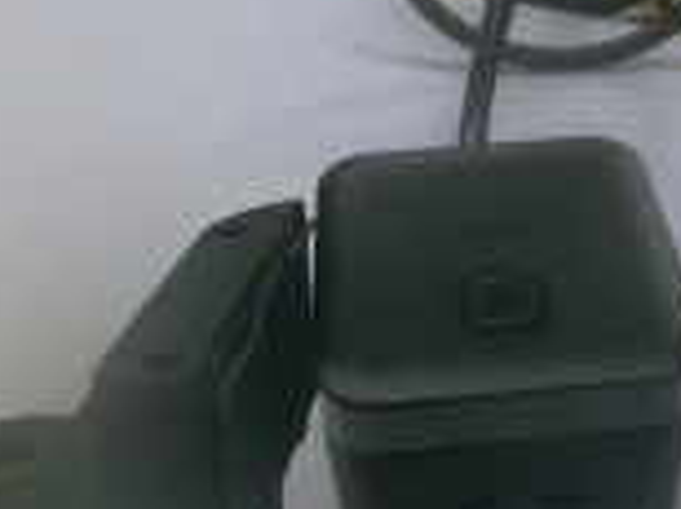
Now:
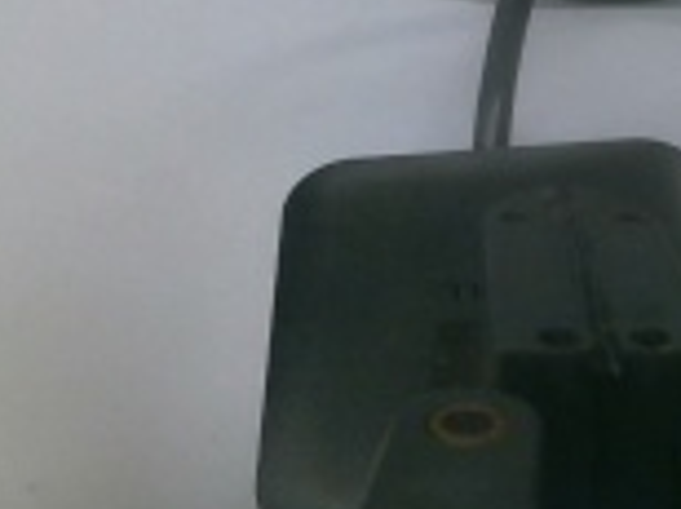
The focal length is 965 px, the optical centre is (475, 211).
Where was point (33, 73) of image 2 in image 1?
[67, 132]
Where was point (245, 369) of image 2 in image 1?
hidden
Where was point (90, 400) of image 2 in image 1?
hidden
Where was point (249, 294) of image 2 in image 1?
hidden
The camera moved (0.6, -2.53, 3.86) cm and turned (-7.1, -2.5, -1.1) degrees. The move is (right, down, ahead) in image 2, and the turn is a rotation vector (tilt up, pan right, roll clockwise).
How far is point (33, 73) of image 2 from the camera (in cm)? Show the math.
Same point in image 1: (67, 132)
Lens distortion: small
Corrected for the turn = (67, 132) rotated by (7.1, 2.5, 1.1) degrees = (112, 5)
Parallax in x = 112 - 33 = 79 px
Pixels from centre = 112 - 475 = -363 px
Depth = (focal length * move right - pixels from centre * move ahead) / parallax = (965 * 0.6 - (-363) * 3.86) / 79 = (579 - (-1401.18)) / 79 = 1980.18 / 79 = 25.1 cm
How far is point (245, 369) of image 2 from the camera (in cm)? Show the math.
Same point in image 1: hidden, so can't triangulate
Estimated depth: about 18.0 cm
